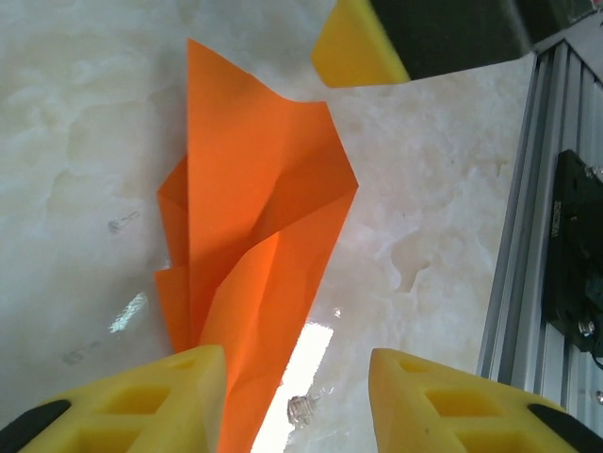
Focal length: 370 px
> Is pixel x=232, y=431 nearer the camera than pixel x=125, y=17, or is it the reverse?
Should be pixel x=232, y=431.
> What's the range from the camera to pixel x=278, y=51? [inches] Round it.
Approximately 9 in.
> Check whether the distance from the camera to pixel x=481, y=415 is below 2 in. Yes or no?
No
